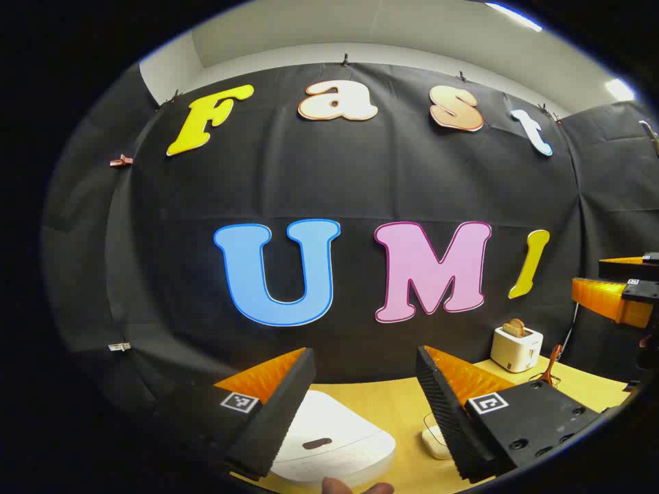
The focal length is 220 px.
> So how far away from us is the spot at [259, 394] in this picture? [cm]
Around 7.2 centimeters.
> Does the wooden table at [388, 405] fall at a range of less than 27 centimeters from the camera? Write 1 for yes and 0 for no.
0
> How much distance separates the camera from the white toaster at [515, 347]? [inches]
Around 18.2 inches.
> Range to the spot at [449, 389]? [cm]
Around 6.7 centimeters.
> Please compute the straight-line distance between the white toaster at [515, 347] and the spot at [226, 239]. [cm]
Around 97.7 centimeters.
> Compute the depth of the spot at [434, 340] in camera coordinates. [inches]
Around 22.7 inches.
